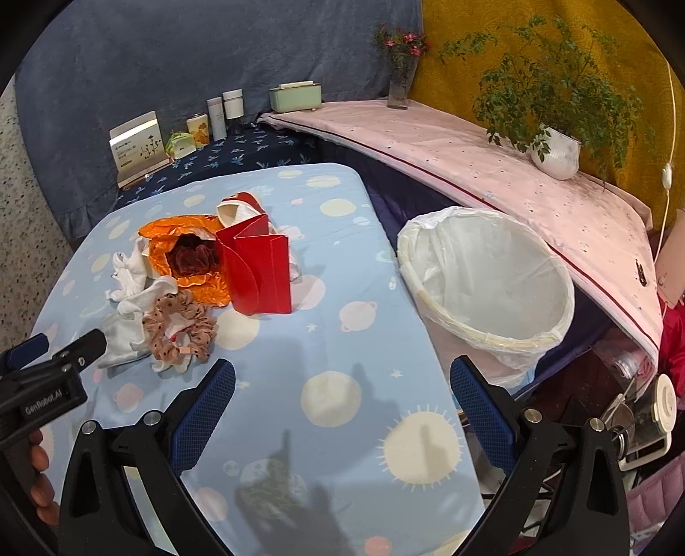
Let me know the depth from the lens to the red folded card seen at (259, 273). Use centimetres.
Estimated at 22.2 centimetres.

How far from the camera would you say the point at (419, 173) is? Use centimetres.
Somewhere near 46.4 centimetres.

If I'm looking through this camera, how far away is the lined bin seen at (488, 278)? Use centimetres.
The camera is 42.3 centimetres from the lined bin seen at (488, 278).

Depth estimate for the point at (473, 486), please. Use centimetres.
Somewhere near 14.5 centimetres.

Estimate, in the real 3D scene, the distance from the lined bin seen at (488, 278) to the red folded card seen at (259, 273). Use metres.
That's roughly 0.387 metres.

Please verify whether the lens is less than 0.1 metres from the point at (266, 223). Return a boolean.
false

